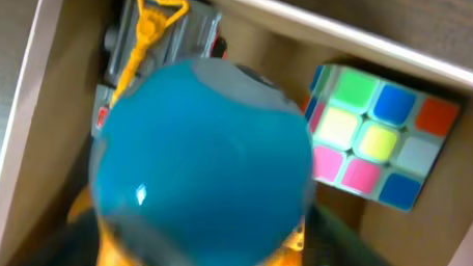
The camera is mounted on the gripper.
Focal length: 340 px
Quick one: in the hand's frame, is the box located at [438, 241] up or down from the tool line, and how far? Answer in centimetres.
3.9 cm down
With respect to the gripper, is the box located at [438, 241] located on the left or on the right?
right
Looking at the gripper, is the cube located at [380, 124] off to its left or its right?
right
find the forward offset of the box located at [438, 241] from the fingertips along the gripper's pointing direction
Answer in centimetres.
3.1 cm
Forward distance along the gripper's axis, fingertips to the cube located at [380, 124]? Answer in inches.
2.7 in
